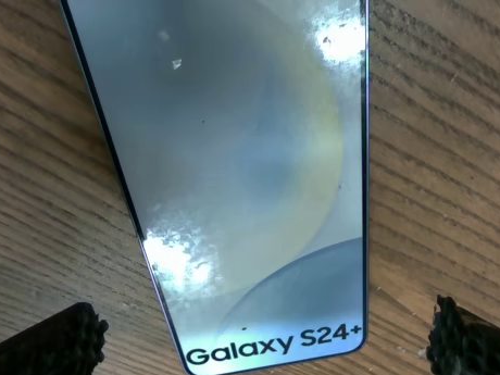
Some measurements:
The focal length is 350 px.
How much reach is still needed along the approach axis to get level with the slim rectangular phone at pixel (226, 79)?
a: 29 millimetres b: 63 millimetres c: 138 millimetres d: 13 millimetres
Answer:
a
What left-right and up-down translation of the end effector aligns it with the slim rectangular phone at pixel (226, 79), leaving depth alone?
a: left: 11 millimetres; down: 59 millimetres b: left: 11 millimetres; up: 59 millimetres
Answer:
b
